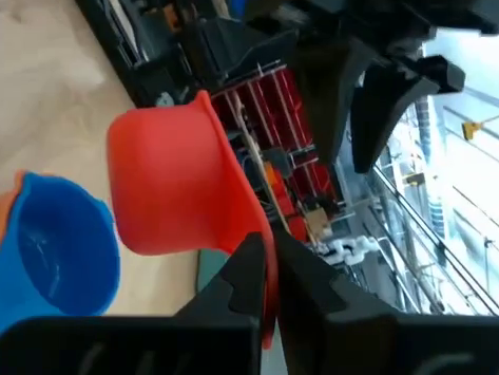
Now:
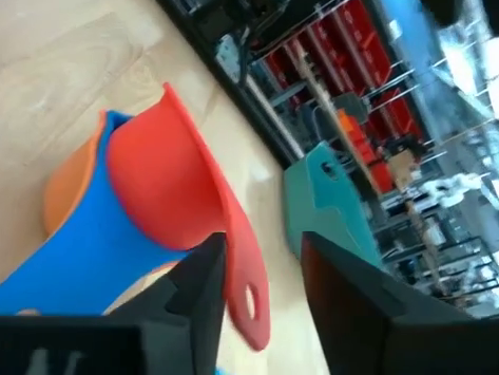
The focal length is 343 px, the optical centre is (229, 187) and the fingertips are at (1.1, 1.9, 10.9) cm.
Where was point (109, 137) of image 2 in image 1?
[23, 205]
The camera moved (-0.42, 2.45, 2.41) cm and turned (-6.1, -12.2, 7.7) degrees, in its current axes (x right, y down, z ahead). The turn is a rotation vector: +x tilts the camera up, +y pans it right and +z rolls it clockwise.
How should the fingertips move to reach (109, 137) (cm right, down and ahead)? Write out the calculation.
In image 1: (23, 205)
Lens distortion: small
Without the rotation = (23, 205) rotated by (6.1, 12.2, -7.7) degrees = (114, 189)
Parallax in y = 189 - 137 = 52 px
Pixels from centre = 189 - 187 = 2 px
Depth = (focal length * move down - pixels from centre * move ahead) / parallax = (343 * 2.45 - 2 * 2.41) / 52 = (840.35 - 4.82) / 52 = 835.53 / 52 = 16.1 cm
Right of the camera = (x - centre x) * depth / focal length = (109 - 229) * 16.1 / 343 = -5.6 cm
Down from the camera = (y - centre y) * depth / focal length = (137 - 187) * 16.1 / 343 = -2.3 cm
Offset = (right, down, depth) - fingertips = (-5.6, -2.3, 16.1) - (1.1, 1.9, 10.9) = (-6.7, -4.2, 5.2) cm
Between the fingers? no
